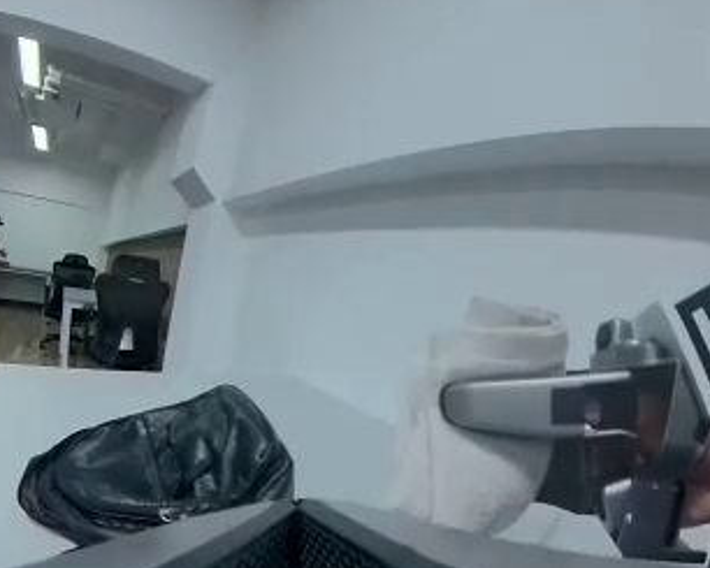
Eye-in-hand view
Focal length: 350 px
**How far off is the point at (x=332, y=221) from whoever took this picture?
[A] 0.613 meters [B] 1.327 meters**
B

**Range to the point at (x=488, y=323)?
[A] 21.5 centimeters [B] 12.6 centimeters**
A

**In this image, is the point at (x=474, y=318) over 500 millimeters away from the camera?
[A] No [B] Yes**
A

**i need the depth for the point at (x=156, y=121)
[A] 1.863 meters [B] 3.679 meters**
B

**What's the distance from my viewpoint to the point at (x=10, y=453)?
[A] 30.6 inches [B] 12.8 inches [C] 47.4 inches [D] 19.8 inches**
B

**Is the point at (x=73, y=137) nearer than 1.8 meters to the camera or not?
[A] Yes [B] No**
B

